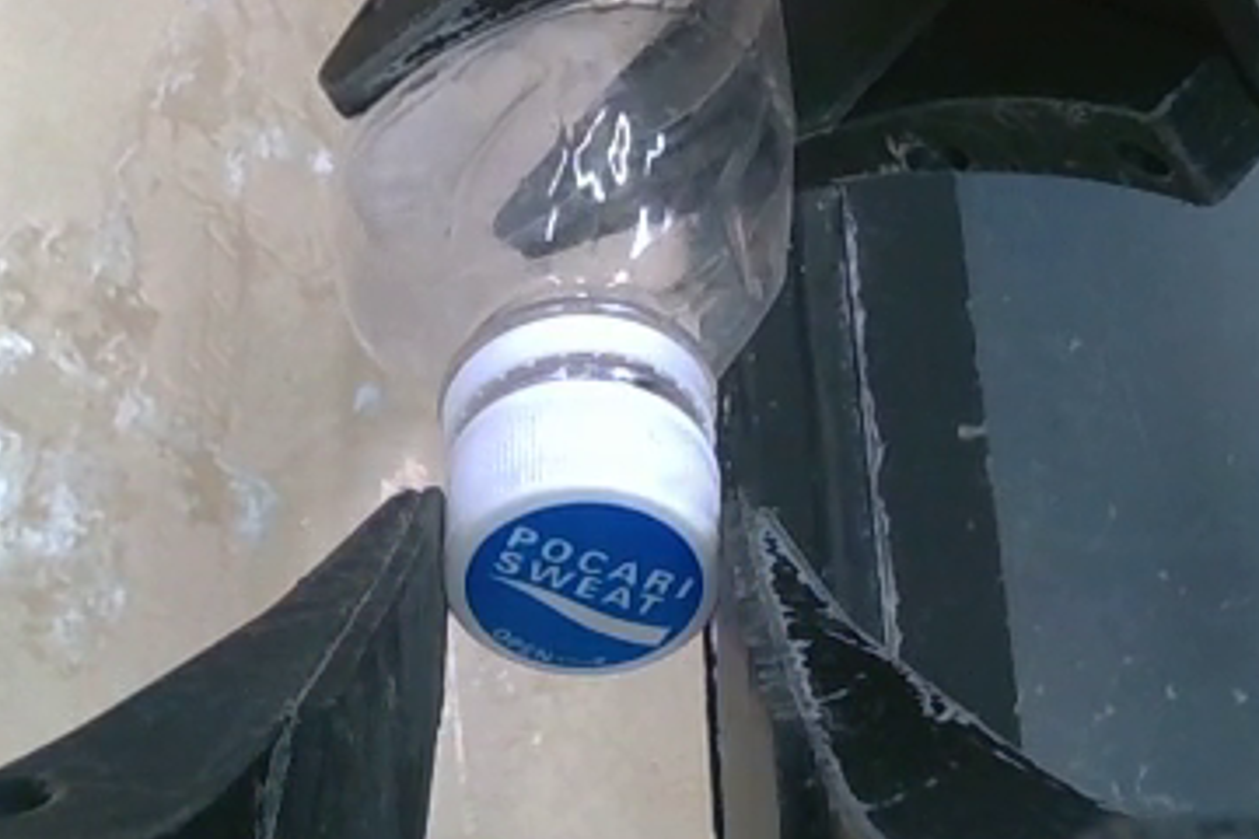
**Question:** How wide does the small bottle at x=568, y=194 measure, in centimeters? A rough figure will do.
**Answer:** Maybe 6 cm.

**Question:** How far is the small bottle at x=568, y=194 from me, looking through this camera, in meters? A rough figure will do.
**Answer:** The camera is 0.17 m from the small bottle at x=568, y=194.

